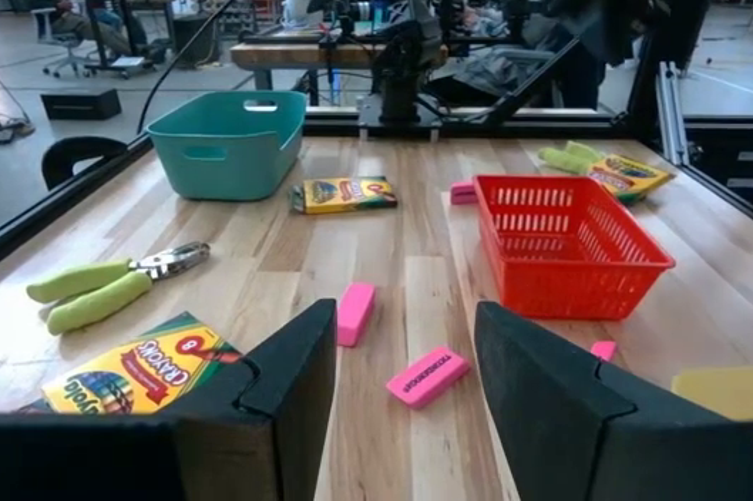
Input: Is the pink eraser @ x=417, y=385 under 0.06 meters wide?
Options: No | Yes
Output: Yes
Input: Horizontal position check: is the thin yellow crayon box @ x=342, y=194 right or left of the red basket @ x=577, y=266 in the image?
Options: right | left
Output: left
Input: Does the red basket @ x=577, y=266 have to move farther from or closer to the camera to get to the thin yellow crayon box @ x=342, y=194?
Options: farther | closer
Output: farther
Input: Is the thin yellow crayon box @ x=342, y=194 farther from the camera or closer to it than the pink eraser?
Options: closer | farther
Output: farther
